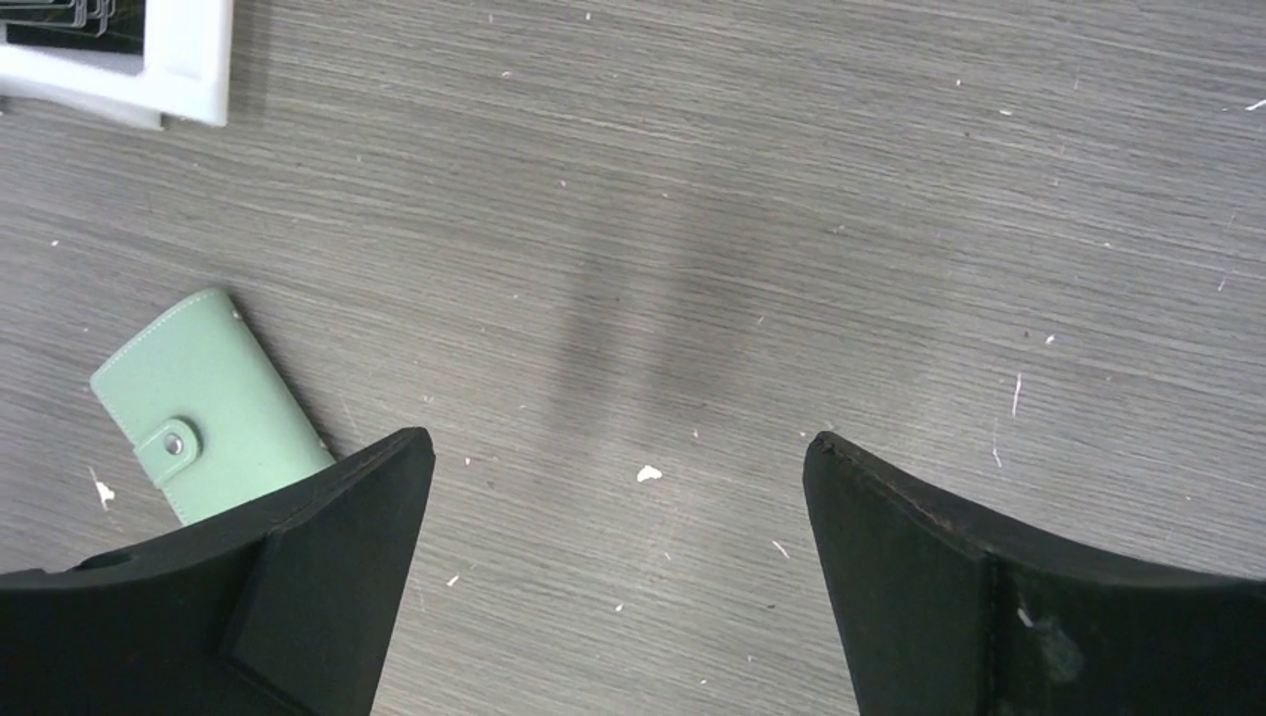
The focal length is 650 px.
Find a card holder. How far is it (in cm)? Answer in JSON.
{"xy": [191, 391], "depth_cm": 28.9}
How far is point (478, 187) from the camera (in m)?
0.284
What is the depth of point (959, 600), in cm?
8.2
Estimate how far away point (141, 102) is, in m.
0.304
